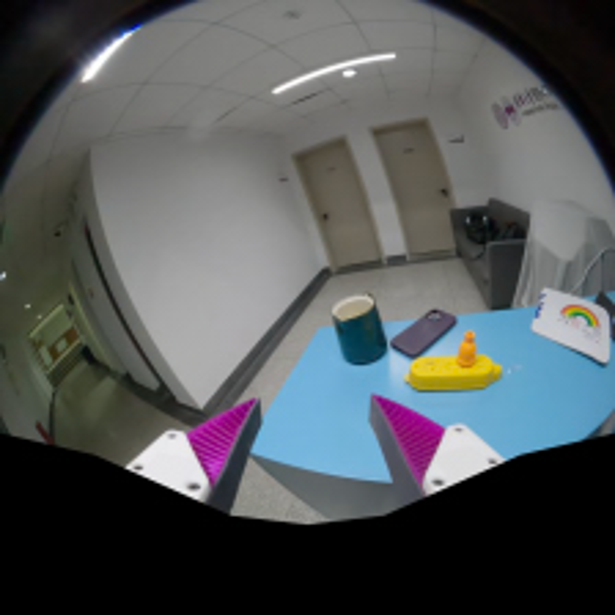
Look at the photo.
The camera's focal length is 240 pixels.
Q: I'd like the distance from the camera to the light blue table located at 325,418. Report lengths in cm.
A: 38.7 centimeters, roughly.
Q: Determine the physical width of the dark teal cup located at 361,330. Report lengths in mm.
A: The dark teal cup located at 361,330: about 81 millimeters.
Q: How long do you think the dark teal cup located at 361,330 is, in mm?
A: Looks like 145 millimeters.
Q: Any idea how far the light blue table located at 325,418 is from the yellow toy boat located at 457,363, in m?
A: 0.247 meters or so.
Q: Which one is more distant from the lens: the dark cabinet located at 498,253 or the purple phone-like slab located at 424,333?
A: It's the dark cabinet.
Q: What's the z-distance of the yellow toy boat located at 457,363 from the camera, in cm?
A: The depth is 34.2 centimeters.
